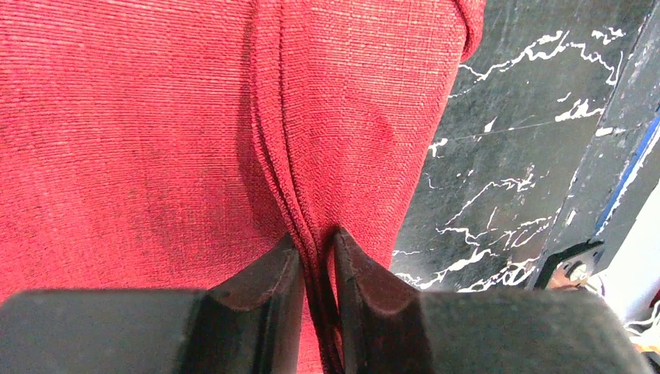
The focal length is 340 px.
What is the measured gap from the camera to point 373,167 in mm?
135

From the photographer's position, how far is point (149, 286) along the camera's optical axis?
128 millimetres

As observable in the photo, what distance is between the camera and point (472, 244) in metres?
0.218

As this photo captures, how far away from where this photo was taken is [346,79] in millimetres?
116

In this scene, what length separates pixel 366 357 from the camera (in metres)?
0.063

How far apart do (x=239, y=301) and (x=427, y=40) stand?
10.5cm

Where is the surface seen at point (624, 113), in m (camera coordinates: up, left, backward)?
(0.050, -0.197, -0.218)

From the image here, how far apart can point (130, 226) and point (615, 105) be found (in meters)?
0.275

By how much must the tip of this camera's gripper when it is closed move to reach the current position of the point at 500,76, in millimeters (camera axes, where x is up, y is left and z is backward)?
(71, -85, -7)

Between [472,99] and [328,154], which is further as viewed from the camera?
[472,99]

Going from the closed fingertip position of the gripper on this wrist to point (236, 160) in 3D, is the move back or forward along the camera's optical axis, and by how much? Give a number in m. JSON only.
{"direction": "back", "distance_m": 0.032}

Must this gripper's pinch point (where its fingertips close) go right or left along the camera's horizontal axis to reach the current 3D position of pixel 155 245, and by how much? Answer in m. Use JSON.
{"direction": "left", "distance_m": 0.059}

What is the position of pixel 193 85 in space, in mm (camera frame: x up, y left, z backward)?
(32, 40, -102)

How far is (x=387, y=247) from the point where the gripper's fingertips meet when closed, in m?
0.035

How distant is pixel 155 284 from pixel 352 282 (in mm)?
85

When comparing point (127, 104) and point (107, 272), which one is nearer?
point (127, 104)

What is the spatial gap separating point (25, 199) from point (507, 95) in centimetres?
19.8

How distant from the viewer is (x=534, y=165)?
20.3 cm

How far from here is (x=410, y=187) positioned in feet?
0.481

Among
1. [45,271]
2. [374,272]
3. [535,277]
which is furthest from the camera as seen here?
[535,277]

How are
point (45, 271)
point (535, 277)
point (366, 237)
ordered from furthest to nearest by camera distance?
point (535, 277)
point (366, 237)
point (45, 271)

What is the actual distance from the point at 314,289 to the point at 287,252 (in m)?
0.032

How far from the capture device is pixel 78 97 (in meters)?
0.093

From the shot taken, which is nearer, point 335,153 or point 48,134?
point 48,134

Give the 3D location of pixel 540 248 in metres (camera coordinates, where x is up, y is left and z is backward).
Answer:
(-0.046, -0.171, -0.263)

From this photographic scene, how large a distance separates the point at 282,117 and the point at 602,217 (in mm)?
303

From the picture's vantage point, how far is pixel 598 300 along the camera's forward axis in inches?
1.31
